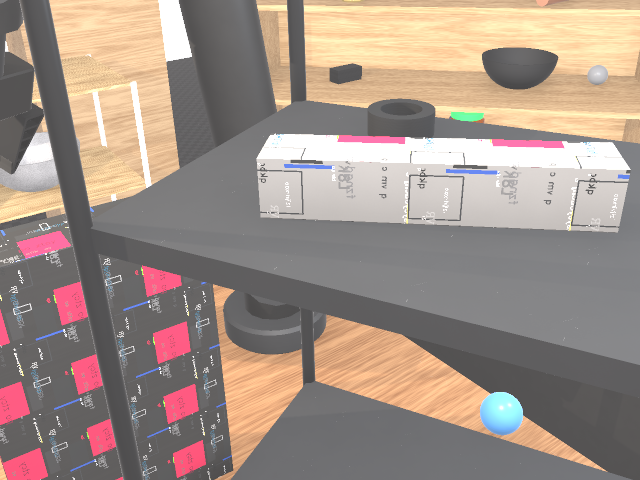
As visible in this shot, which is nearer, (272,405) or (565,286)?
(565,286)

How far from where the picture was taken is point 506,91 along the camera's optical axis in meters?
1.503

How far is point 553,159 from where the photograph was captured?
0.380 metres

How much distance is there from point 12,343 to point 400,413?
0.390 m

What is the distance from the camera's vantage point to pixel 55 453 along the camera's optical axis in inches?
21.75

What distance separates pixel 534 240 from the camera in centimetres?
38.0

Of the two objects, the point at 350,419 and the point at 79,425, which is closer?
the point at 79,425

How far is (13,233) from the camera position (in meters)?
0.511

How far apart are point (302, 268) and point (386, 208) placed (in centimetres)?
6.8

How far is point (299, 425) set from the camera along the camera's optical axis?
70.5 cm

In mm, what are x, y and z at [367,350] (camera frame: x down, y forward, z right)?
(133, 839, 57)

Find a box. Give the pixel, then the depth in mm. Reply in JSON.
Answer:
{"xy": [443, 181], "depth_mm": 384}

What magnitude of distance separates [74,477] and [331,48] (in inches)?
52.01

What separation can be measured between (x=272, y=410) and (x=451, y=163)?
1.482ft

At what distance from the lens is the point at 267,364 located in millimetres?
820

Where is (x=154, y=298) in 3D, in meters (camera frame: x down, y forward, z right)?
(0.046, 0.548, -0.130)

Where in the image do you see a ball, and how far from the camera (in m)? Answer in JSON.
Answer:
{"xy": [501, 413], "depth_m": 0.688}

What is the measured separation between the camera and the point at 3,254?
0.483m

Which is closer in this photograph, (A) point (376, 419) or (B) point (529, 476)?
(B) point (529, 476)
